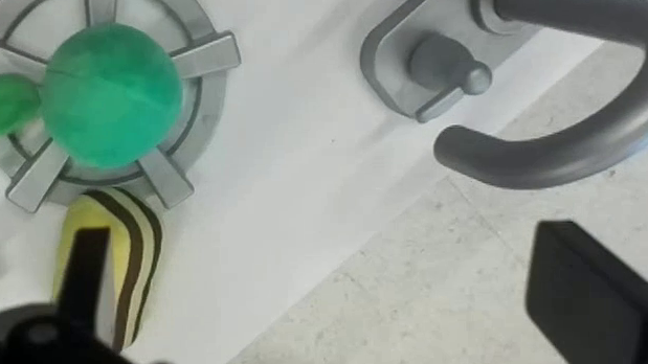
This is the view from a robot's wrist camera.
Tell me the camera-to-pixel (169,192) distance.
38.4 cm from the camera.

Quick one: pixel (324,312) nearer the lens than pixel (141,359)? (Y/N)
N

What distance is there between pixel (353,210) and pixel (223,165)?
They're about 8.0 cm apart.

